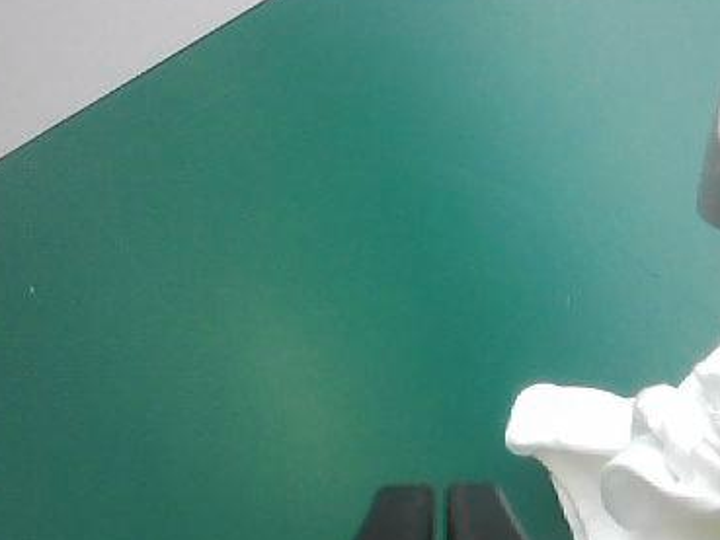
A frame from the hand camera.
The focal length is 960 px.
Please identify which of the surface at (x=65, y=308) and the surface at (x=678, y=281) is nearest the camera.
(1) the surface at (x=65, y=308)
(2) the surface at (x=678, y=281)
2
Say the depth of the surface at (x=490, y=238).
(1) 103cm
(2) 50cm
2
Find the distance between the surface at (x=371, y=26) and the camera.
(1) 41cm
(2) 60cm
2
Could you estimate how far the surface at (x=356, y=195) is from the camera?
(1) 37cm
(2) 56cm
2
